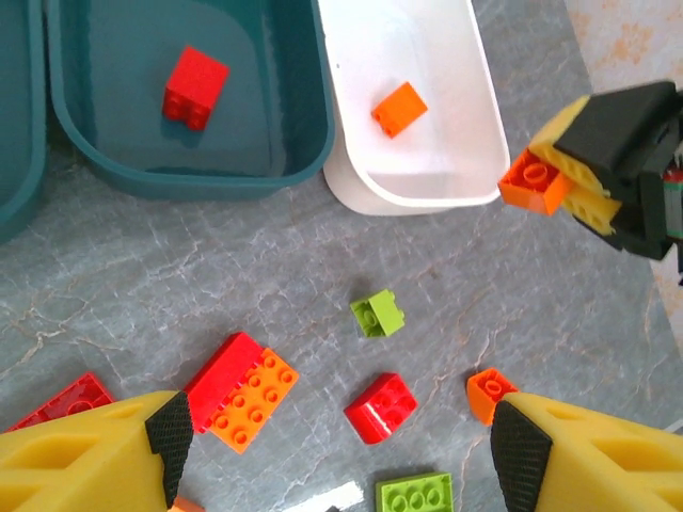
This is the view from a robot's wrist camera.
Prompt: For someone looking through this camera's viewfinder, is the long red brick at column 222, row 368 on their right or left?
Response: left

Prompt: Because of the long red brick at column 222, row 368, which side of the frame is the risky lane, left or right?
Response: left

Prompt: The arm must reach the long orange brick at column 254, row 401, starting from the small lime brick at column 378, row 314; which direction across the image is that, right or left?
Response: left

